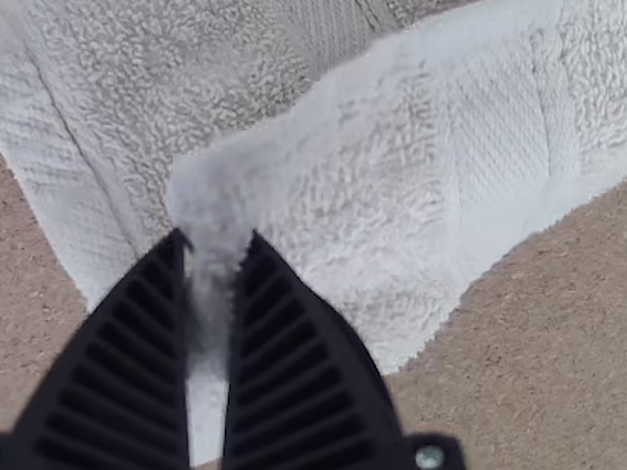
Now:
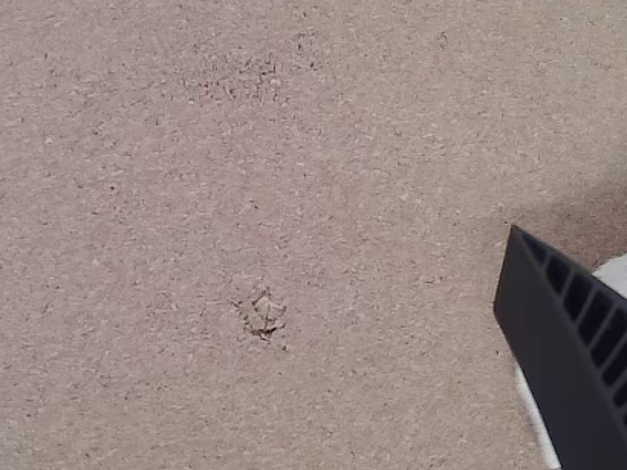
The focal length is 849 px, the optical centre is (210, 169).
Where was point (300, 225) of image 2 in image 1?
out of view
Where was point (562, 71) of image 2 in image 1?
out of view
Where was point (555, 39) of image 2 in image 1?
out of view
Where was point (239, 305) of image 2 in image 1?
out of view
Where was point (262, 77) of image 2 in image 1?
out of view
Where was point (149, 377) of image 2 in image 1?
out of view
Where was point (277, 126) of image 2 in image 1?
out of view
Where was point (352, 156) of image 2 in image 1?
out of view
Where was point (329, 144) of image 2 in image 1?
out of view
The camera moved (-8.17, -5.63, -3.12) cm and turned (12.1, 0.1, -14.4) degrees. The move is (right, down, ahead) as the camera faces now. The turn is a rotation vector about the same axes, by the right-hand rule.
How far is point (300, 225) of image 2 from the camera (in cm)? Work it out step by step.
Same point in image 1: out of view, so can't triangulate
Depth: about 24.2 cm
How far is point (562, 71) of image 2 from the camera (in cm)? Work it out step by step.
Same point in image 1: out of view, so can't triangulate
Depth: about 25.5 cm
